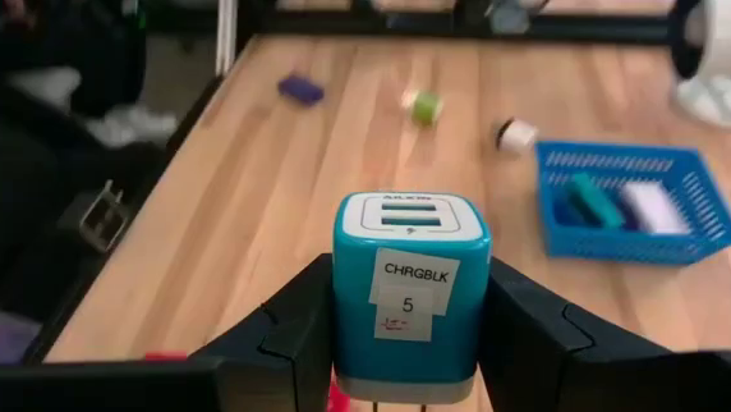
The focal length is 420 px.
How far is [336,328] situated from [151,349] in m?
0.34

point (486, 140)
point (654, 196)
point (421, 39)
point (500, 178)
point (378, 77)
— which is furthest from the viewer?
point (421, 39)

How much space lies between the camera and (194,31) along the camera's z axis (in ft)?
2.41

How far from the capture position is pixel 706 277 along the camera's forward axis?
0.37 m

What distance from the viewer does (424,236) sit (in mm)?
84

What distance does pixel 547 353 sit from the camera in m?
0.06

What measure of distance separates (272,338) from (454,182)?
1.375 ft

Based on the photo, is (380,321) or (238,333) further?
(380,321)

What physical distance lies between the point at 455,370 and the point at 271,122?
504mm

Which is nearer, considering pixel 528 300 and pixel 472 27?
pixel 528 300

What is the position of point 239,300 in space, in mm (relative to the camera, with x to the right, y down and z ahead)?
(-117, 87, 387)

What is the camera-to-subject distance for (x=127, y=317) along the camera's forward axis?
1.257ft

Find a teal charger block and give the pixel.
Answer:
[408,294]

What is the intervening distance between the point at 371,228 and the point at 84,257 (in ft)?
1.47

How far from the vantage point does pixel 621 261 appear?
387mm

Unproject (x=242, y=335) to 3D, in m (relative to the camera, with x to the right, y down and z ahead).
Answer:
(-0.019, 0.020, 0.064)

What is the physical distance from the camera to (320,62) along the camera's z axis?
639mm

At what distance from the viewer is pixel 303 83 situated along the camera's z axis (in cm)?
58.2
